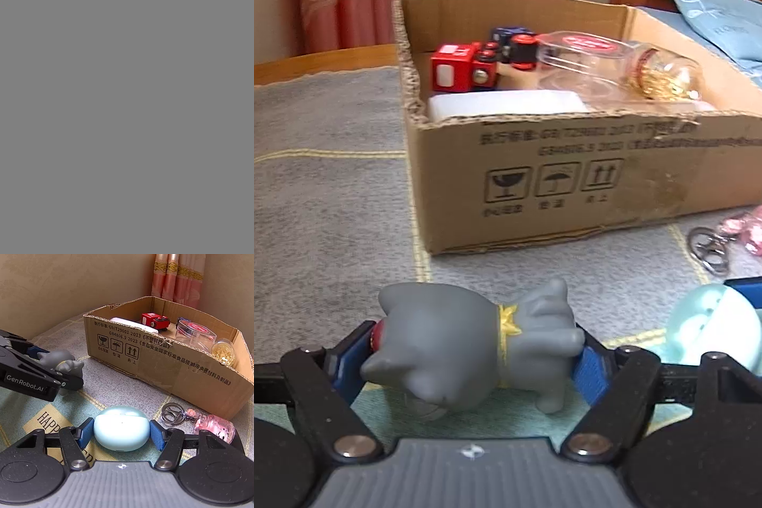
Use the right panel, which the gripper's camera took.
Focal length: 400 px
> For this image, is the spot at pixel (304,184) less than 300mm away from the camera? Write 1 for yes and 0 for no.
1
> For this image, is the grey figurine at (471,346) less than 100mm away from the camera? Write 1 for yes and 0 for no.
0
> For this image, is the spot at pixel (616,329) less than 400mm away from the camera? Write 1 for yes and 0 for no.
1
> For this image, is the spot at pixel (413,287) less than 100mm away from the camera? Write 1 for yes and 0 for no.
0
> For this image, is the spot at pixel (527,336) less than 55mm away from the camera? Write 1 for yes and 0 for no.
0
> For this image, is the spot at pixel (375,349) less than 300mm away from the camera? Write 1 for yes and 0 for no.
1
